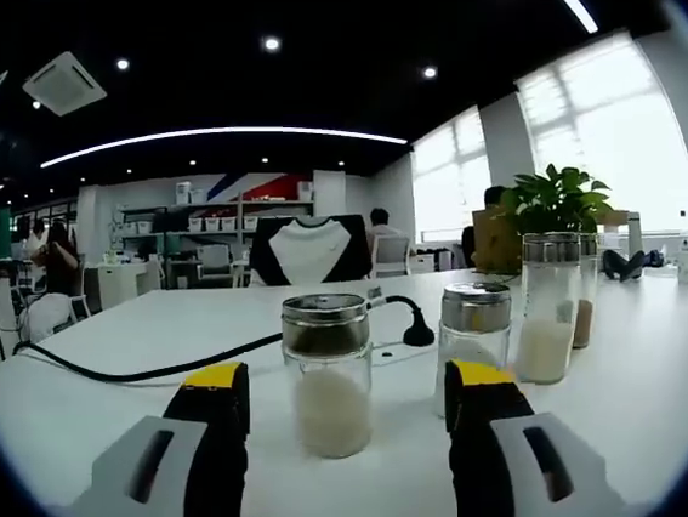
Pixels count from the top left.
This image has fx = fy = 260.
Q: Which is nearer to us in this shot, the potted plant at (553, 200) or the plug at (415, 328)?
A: plug
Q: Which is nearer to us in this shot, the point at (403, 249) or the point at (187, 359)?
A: point at (187, 359)
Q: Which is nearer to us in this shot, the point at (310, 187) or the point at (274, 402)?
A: point at (274, 402)
